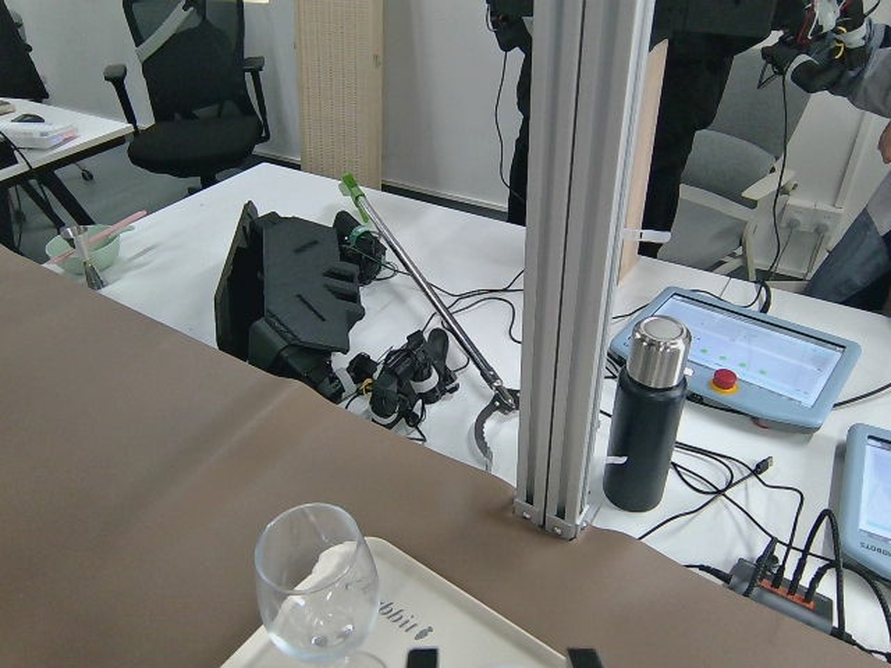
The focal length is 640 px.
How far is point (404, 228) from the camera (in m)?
1.364
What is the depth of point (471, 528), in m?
0.622
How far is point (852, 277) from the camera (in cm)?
124.7
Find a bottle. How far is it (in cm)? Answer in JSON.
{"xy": [650, 390], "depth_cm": 65.5}
